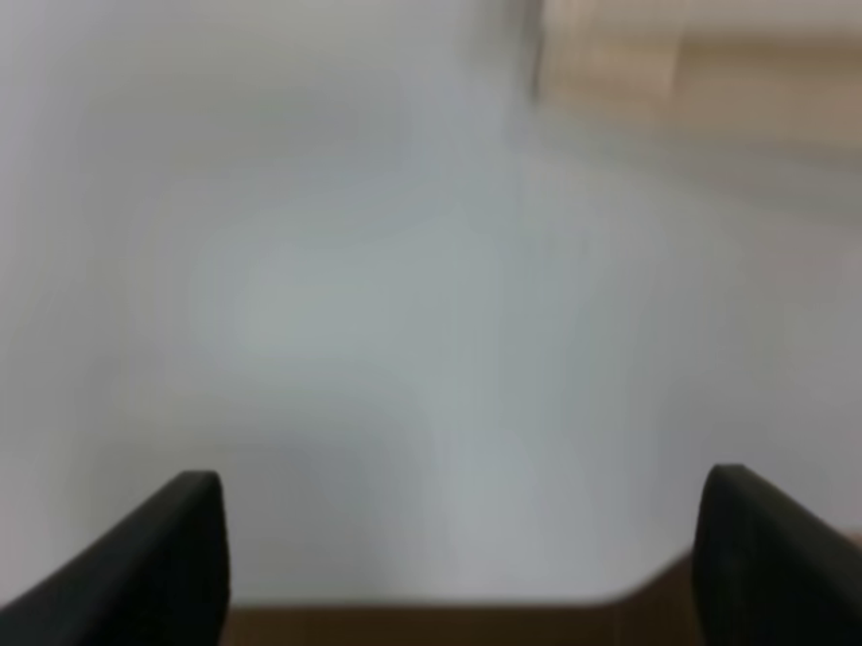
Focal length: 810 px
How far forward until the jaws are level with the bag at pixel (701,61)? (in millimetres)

242 millimetres forward.

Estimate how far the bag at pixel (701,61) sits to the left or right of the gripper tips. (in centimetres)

10.3 centimetres right or so.

